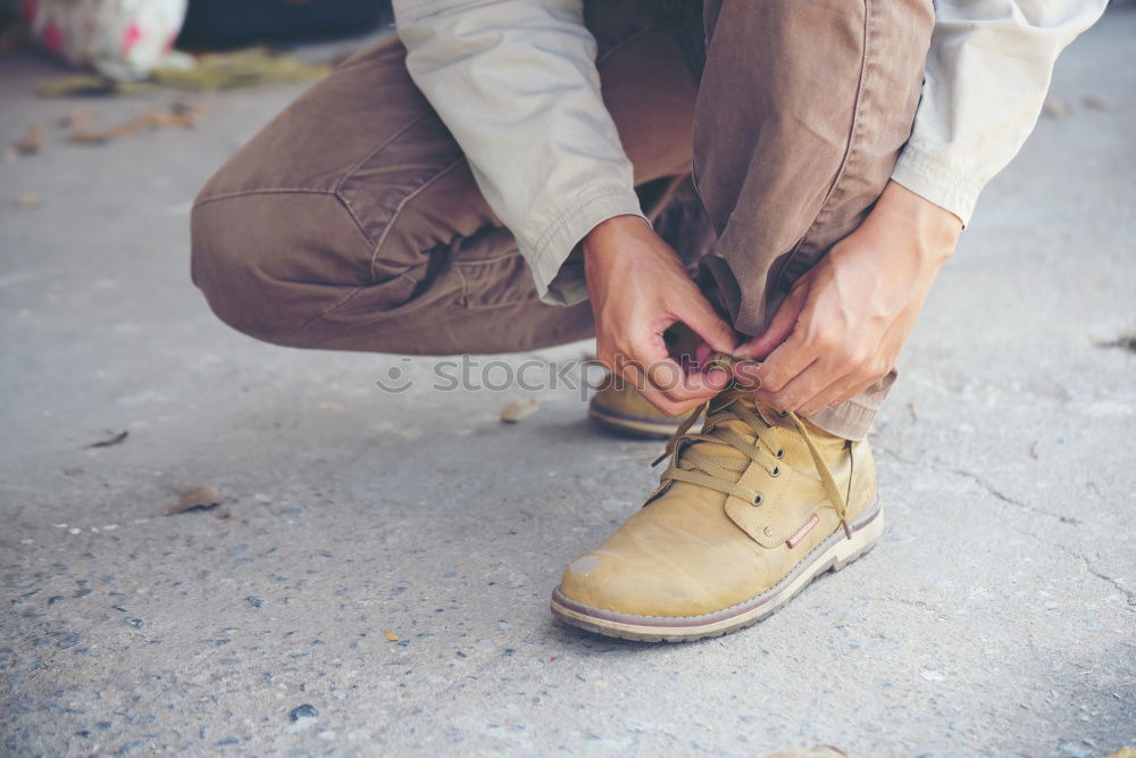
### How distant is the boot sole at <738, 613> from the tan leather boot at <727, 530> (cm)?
~6.5cm

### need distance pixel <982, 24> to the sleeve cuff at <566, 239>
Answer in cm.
~33.1cm

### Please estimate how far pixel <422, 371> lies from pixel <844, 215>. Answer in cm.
~69.9cm

